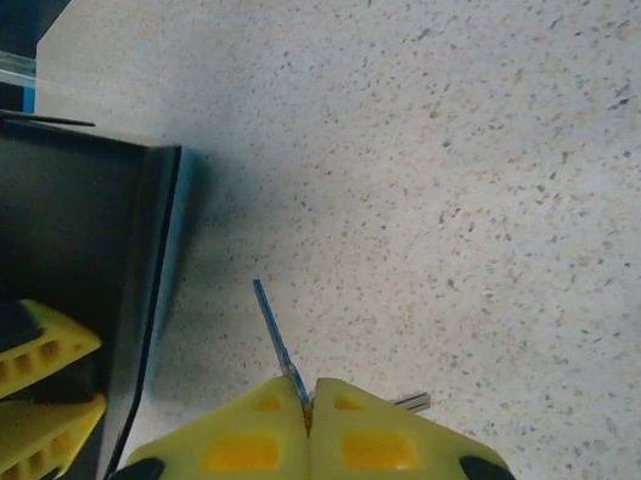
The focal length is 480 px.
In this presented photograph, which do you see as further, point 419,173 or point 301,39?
point 301,39

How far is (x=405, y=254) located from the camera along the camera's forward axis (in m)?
0.248

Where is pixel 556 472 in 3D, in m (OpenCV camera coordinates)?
(0.095, 0.093, 0.196)

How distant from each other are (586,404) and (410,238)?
0.104 metres

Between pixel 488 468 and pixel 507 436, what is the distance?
0.554 ft

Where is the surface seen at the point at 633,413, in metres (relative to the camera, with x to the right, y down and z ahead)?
(0.114, 0.064, 0.178)

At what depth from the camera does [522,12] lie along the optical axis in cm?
21.0

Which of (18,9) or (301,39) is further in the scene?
(18,9)

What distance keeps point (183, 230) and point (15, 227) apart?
18.4 centimetres

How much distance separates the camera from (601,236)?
18.7cm

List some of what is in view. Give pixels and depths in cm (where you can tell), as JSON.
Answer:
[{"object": "key", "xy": [277, 339]}, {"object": "dark box", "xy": [58, 248], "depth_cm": 22.7}, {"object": "speckled table", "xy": [460, 114], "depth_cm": 23.0}]

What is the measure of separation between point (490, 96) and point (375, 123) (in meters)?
0.066

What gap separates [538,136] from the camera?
0.204 meters

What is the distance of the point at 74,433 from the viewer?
0.746 feet

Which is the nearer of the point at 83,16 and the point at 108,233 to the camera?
the point at 108,233

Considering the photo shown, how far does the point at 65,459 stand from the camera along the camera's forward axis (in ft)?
0.733

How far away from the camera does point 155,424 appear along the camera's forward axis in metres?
0.425

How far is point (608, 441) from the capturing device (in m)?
0.184
